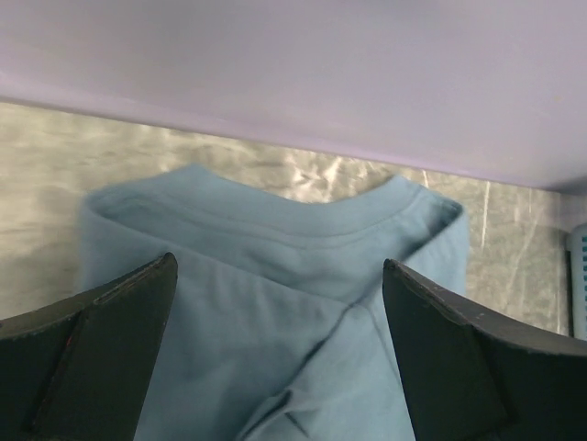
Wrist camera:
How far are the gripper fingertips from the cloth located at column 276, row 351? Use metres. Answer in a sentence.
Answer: From the fingertips, the distance to the cloth located at column 276, row 351 comes to 0.065 metres.
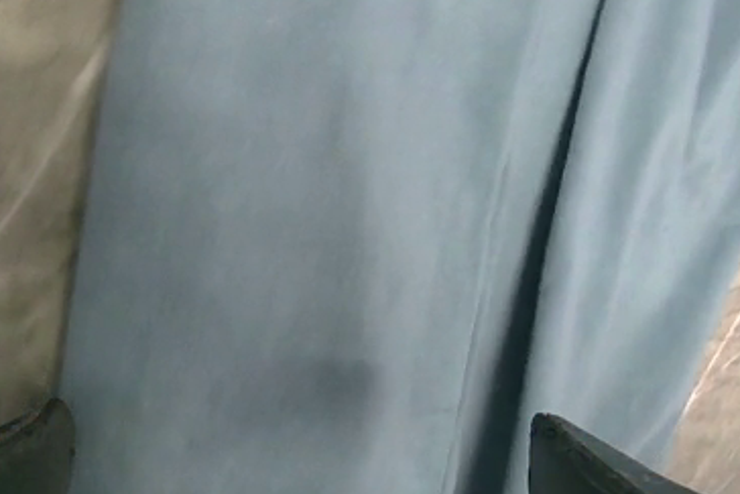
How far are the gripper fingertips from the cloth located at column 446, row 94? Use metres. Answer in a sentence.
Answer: From the fingertips, the distance to the cloth located at column 446, row 94 comes to 0.091 metres.
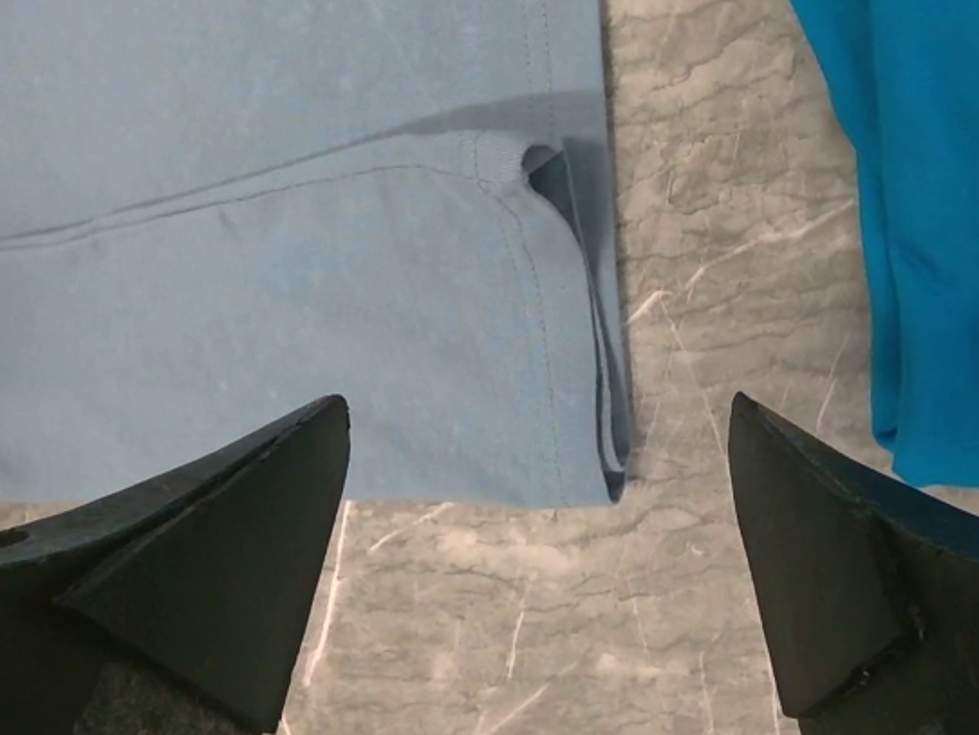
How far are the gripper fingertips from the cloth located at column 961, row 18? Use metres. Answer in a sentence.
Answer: From the fingertips, the distance to the cloth located at column 961, row 18 comes to 0.130 metres.
